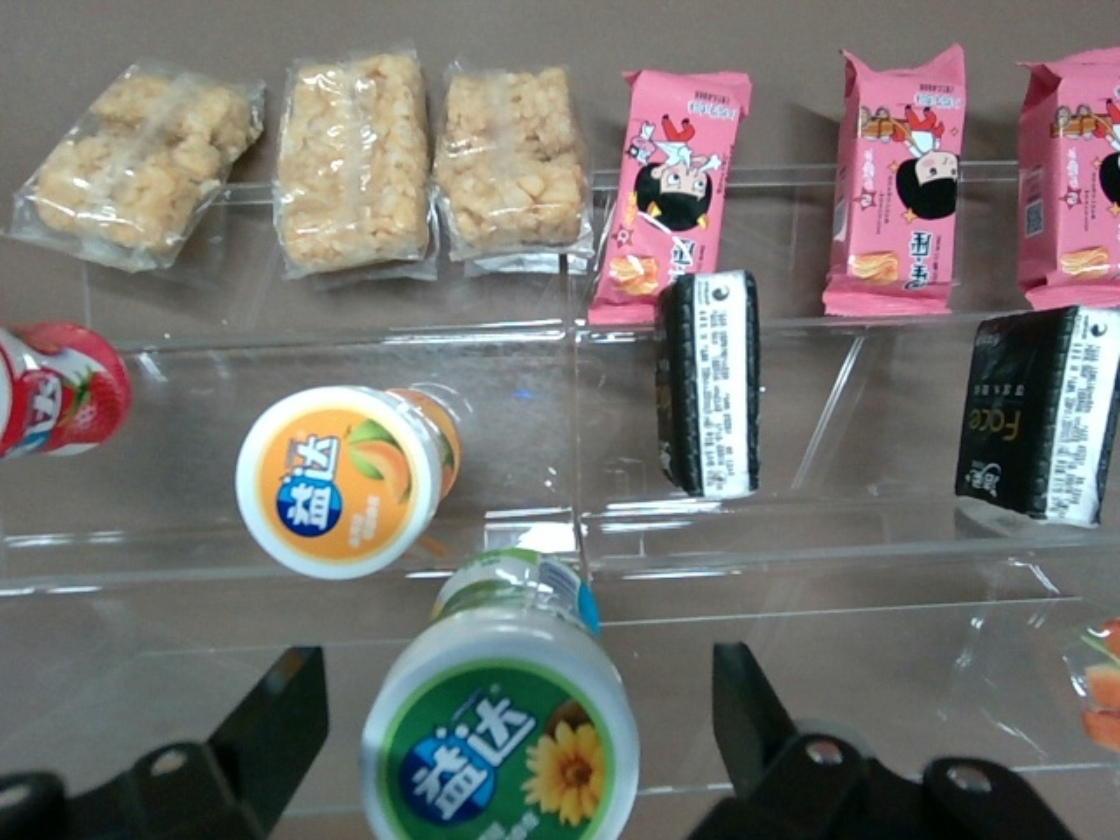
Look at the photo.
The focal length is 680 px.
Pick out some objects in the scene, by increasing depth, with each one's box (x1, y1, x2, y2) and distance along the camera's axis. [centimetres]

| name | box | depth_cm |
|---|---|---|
| orange lidded gum bottle | [234, 385, 462, 579] | 18.5 |
| black tissue pack | [654, 271, 760, 499] | 21.7 |
| black tissue pack | [956, 306, 1120, 527] | 22.6 |
| pink snack package | [588, 70, 751, 326] | 29.0 |
| pink snack package | [822, 44, 966, 317] | 29.3 |
| pink snack package | [1017, 47, 1120, 310] | 29.6 |
| clear plastic tray | [0, 163, 1120, 838] | 35.3 |

